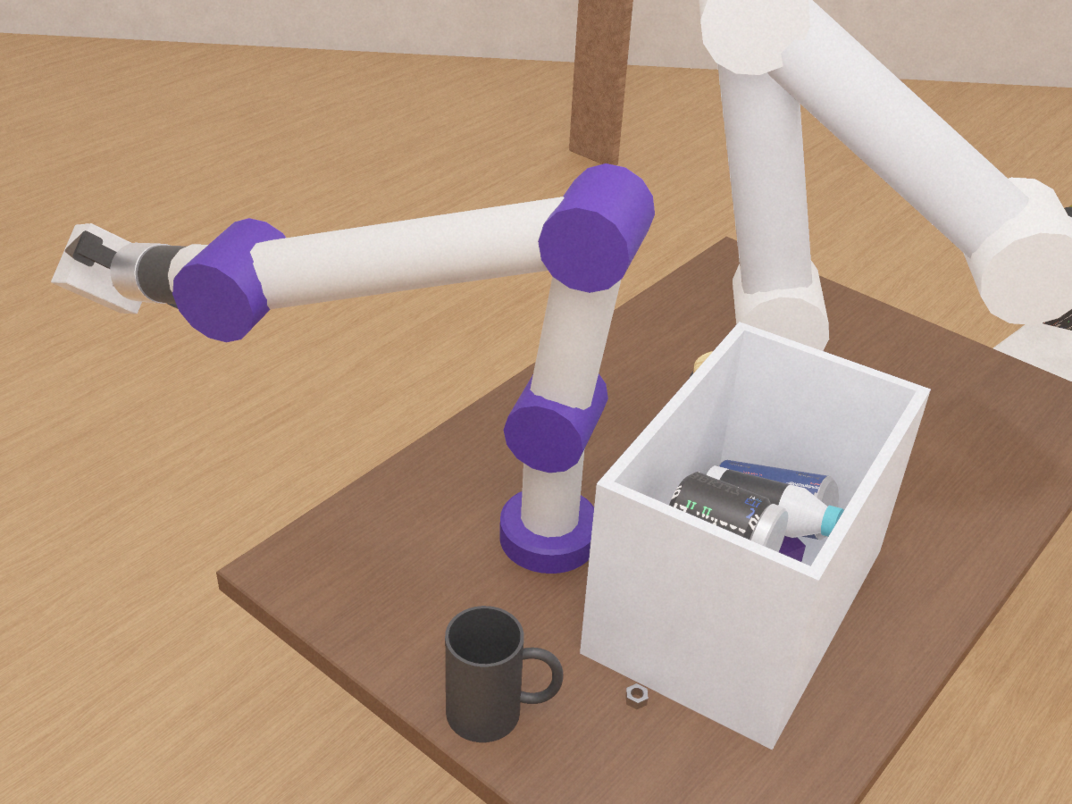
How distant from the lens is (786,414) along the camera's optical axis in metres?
1.216

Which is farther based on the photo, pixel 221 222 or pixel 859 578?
pixel 221 222

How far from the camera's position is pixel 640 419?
1.421 meters

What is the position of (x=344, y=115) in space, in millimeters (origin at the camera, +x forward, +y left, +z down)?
(3776, 619, -925)

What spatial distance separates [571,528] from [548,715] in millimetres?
210

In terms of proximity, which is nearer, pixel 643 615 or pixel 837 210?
pixel 643 615

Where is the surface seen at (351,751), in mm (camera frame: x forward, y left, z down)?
(1889, 298, 565)

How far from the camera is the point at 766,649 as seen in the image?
0.989m

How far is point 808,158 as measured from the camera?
3.670 metres

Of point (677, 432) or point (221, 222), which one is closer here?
point (677, 432)

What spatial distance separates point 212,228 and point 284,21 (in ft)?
4.293

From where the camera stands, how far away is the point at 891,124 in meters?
1.141

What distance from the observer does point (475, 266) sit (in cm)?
100.2

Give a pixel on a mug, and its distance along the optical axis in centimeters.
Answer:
(489,687), 99.9 centimeters

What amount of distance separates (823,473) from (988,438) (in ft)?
1.028

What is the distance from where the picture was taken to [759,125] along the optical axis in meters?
1.216

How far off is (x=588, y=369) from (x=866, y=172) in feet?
9.174

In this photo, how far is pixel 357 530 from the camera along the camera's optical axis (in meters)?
1.251
